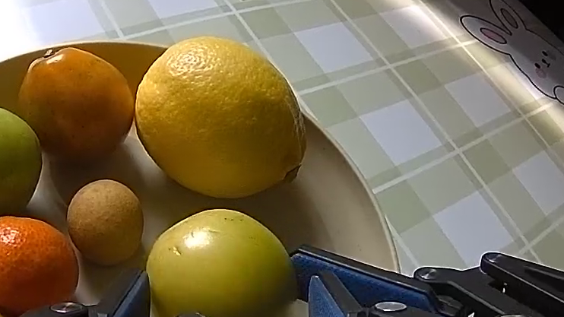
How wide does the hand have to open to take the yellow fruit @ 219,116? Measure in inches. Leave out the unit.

2.2

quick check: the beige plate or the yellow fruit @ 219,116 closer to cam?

yellow fruit

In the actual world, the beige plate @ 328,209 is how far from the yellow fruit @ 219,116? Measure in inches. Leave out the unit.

2.4

